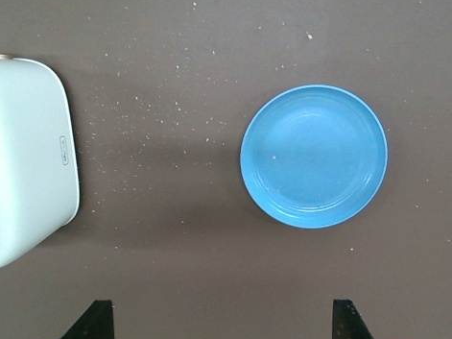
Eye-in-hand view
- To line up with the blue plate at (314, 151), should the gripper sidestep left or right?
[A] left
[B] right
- [B]
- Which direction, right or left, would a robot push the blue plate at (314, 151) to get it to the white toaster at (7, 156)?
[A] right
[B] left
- [B]
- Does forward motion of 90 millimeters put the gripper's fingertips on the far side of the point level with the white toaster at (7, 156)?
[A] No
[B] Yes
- [A]
